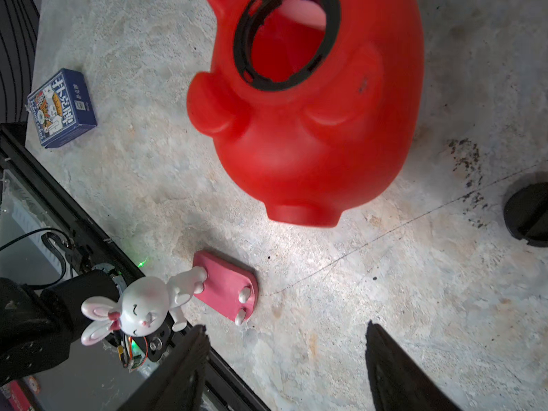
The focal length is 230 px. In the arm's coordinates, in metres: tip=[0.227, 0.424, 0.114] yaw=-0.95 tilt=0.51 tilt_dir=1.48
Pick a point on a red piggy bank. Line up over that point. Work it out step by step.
Red piggy bank: at (303, 101)
Where the gripper would land: (332, 252)
Offset right in the image ≈ 0.007 m (measured parallel to the ground, though from here the point appears left of the landing spot)
Offset up in the image ≈ 0.086 m
Image right, in the arm's axes = (cos(yaw), sin(yaw)) = (cos(-0.95), sin(-0.95)) = (0.582, -0.813)
Image up, in the arm's axes = (-sin(yaw), cos(yaw)) = (0.813, 0.582)
Move = offset right × image right + offset up × image up = 0.007 × (0.582, -0.813) + 0.086 × (0.813, 0.582) = (0.074, 0.044) m
Target = tip + move = (0.227, 0.424) + (0.074, 0.044) = (0.301, 0.468) m
Length of the move = √(0.074² + 0.044²) = 0.086 m
Lined up to begin with (within 0.02 m)? 0.086 ≥ 0.02, so no
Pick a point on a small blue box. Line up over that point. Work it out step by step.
Small blue box: at (60, 106)
Where the gripper would land: (332, 252)
Offset right in the image ≈ -0.320 m
Offset up in the image ≈ 0.130 m
Image right, in the arm's axes = (cos(yaw), sin(yaw)) = (cos(-0.95), sin(-0.95)) = (0.582, -0.813)
Image up, in the arm's axes = (-sin(yaw), cos(yaw)) = (0.813, 0.582)
Move = offset right × image right + offset up × image up = -0.320 × (0.582, -0.813) + 0.130 × (0.813, 0.582) = (-0.081, 0.336) m
Target = tip + move = (0.227, 0.424) + (-0.081, 0.336) = (0.146, 0.760) m
Length of the move = √((-0.081)² + 0.336²) = 0.346 m
Lined up to begin with (within 0.02 m)? 0.346 ≥ 0.02, so no
